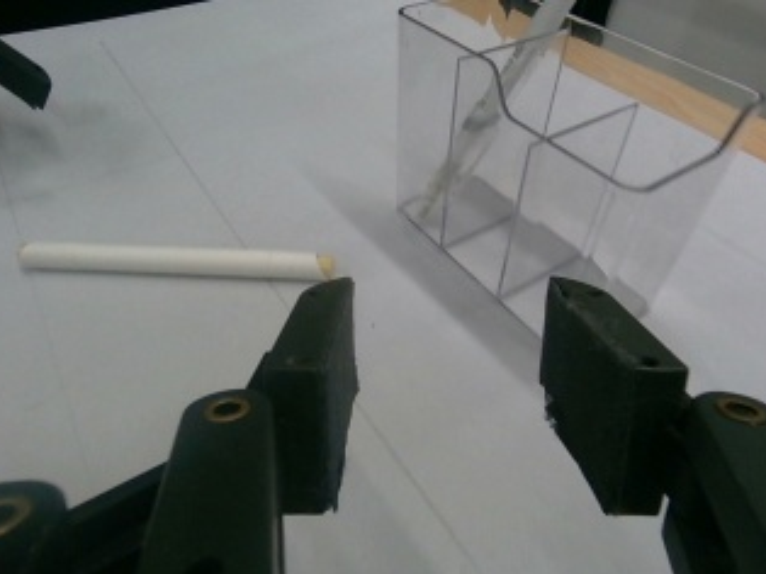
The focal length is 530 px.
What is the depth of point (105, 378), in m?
0.208
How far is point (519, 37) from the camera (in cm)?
24.2
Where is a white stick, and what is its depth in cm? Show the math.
Position in the image: (173, 261)
Edges: (18, 254), (336, 267)
Span in the image = sqrt((336 - 18)^2 + (267 - 254)^2) = 318 px
Physical span ≈ 14.7 cm
Distance from the camera = focal length * physical span / span in the image = 530 * 14.7 / 318 = 24.5 cm
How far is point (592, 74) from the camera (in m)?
0.220
